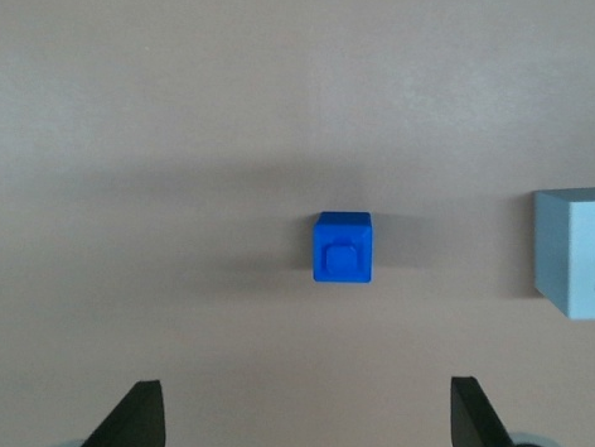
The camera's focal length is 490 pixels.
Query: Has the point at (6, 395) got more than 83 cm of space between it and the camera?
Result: no
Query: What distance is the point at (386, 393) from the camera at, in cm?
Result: 47
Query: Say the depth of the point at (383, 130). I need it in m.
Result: 0.42
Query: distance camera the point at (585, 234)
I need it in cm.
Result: 34
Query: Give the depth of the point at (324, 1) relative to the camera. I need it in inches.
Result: 16
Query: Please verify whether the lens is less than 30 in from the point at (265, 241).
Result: yes
